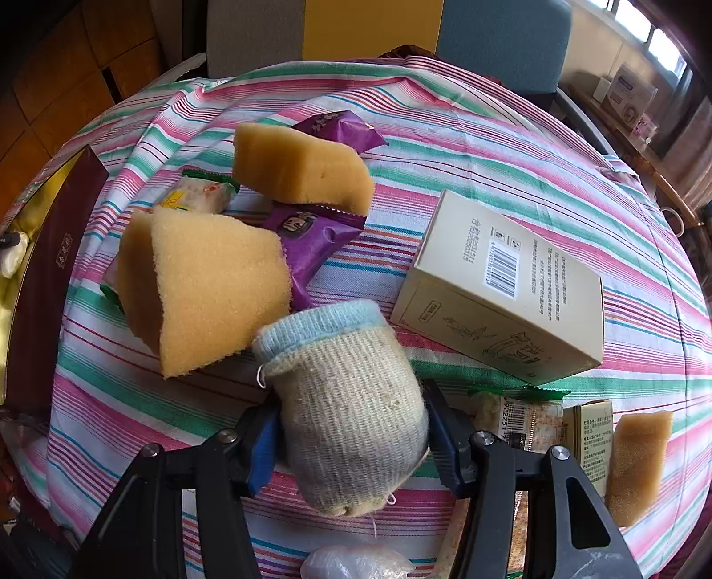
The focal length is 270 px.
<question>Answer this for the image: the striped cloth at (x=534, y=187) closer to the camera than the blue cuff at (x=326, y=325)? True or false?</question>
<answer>false</answer>
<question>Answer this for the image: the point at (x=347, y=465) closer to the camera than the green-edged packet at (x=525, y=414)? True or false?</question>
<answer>true</answer>
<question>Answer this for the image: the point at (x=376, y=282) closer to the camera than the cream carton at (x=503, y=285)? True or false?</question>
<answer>false</answer>
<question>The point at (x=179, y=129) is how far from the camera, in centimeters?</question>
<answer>20.9 centimeters</answer>
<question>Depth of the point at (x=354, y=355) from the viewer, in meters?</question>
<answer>0.087 meters</answer>
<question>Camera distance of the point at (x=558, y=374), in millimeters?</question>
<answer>104 millimeters</answer>
